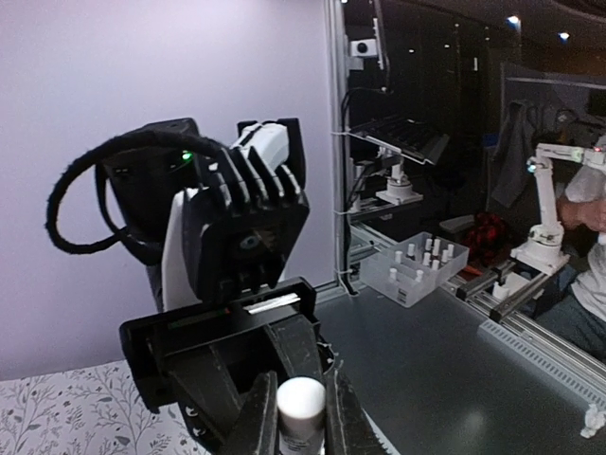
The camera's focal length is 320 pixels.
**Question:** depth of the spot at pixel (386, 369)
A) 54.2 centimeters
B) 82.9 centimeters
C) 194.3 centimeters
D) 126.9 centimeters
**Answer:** A

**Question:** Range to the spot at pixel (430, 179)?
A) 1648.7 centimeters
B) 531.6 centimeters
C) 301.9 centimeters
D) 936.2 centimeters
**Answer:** C

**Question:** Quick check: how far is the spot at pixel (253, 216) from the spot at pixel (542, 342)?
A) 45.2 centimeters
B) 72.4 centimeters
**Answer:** B

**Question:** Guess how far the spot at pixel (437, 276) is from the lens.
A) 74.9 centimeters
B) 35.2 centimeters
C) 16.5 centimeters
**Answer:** A

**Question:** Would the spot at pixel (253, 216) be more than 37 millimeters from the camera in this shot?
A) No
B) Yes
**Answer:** B

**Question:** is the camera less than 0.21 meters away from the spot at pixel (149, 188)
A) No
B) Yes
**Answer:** B

